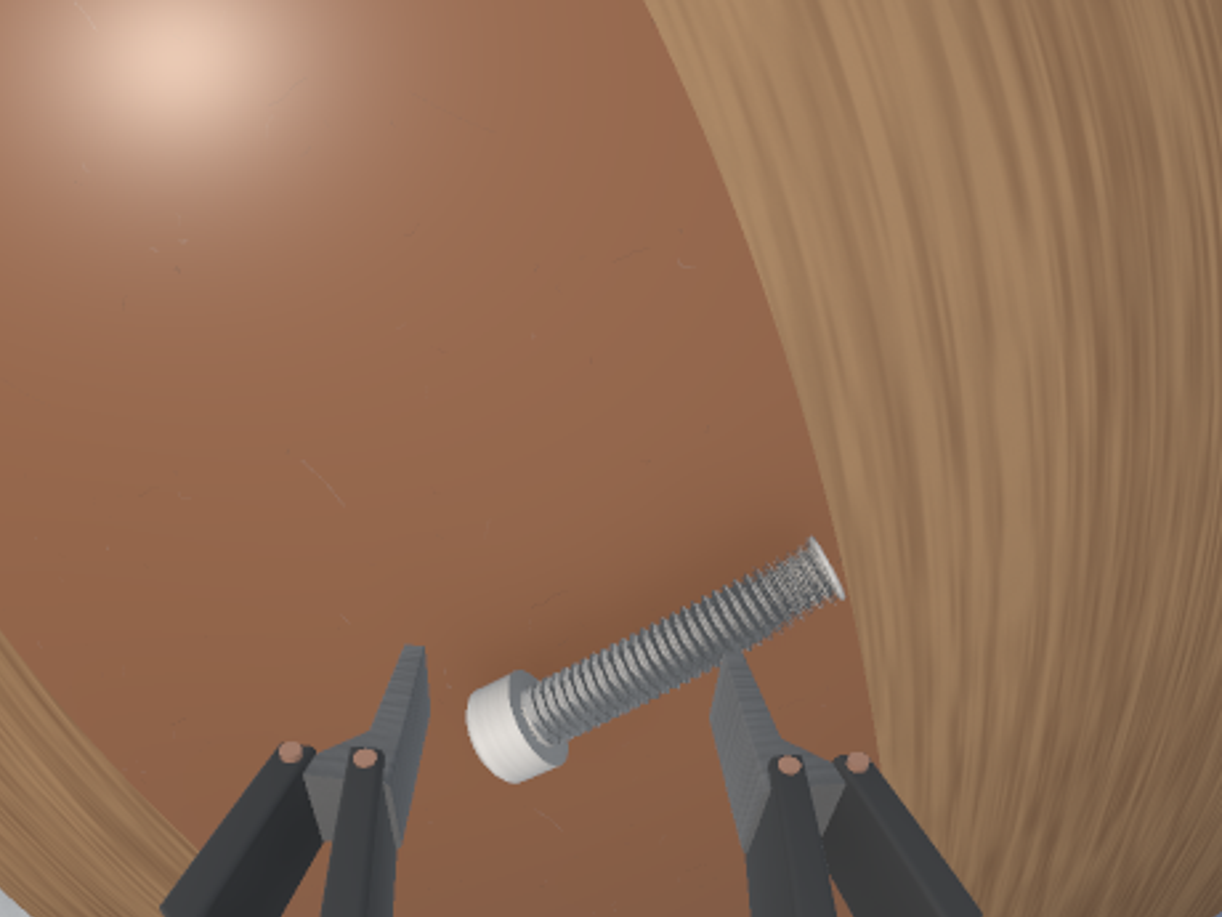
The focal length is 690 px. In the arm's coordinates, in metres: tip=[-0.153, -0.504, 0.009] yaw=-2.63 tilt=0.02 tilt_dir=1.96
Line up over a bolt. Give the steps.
Bolt: pixel (638, 668)
Going straight down, the gripper lands at: (571, 599)
Gap right in the image ≈ 0.018 m
Gap up in the image ≈ -0.007 m
Image right, in the arm's axes = (cos(yaw), sin(yaw)) = (cos(-2.63), sin(-2.63)) = (-0.872, -0.490)
Image up, in the arm's axes = (-sin(yaw), cos(yaw)) = (0.490, -0.872)
Move = gap right × image right + gap up × image up = 0.018 × (-0.872, -0.490) + (-0.007) × (0.490, -0.872) = (-0.019, -0.003) m
Goal = tip + move = (-0.153, -0.504) + (-0.019, -0.003) = (-0.172, -0.507) m
Distance to move = √((-0.019)² + (-0.003)²) = 0.019 m
Lined up to begin with (within 0.02 m)? 0.019 < 0.02, so yes
